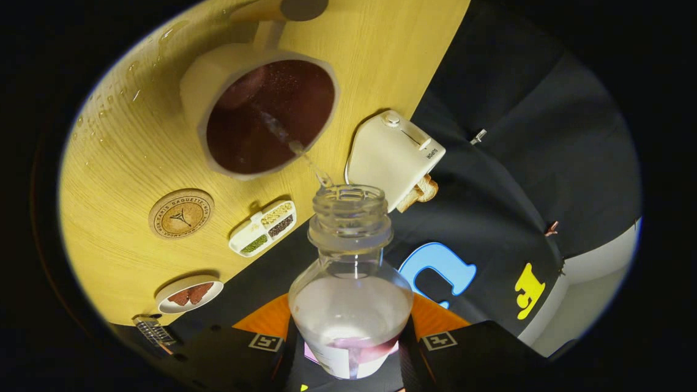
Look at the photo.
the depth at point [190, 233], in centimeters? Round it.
22 cm.
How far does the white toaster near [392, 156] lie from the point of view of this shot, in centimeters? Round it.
36 cm.
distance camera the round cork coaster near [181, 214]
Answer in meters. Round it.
0.18 m.
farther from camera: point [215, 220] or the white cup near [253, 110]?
Point [215, 220].
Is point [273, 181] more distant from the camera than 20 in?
No.
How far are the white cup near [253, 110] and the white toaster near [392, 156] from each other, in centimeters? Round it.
27 cm.
